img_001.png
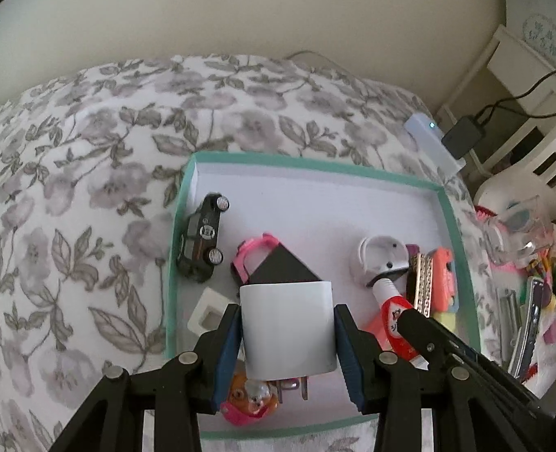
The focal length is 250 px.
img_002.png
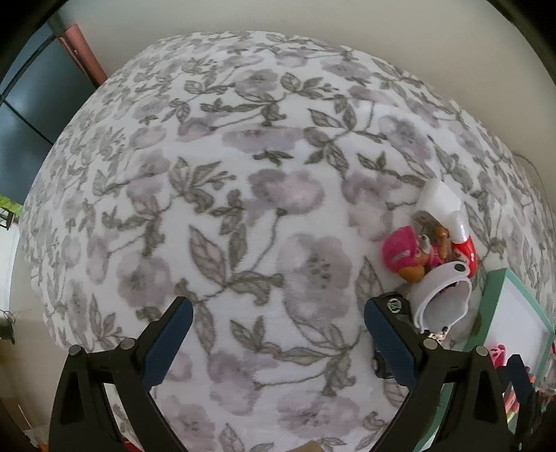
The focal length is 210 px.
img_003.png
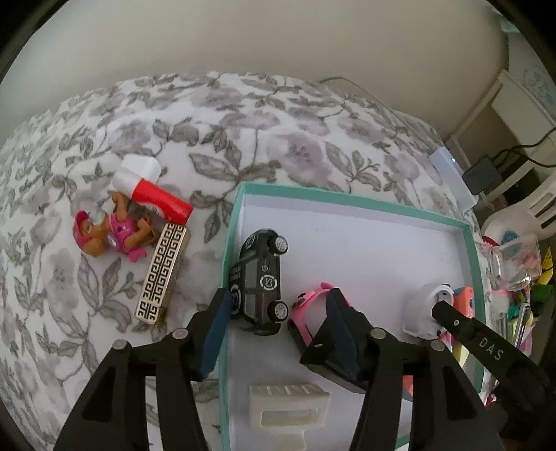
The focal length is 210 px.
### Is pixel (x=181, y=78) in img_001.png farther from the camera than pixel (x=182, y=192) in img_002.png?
yes

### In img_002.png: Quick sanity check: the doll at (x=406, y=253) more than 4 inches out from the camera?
yes

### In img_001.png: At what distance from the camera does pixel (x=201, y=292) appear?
7.6 inches

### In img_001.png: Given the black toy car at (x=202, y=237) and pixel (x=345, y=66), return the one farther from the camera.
pixel (x=345, y=66)

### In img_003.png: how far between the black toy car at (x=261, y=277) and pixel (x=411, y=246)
6.8 inches

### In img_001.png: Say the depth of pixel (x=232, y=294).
7.7 inches

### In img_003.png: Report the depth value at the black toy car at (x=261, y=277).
5.1 inches

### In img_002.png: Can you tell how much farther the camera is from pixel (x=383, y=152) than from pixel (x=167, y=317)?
4.1 inches

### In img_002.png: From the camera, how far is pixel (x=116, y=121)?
9.8 inches

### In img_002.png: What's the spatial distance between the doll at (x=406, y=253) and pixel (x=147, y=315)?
9.0 inches

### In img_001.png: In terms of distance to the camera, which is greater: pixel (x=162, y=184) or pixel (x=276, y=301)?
pixel (x=162, y=184)

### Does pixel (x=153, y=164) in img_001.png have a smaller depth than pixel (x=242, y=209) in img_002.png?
no

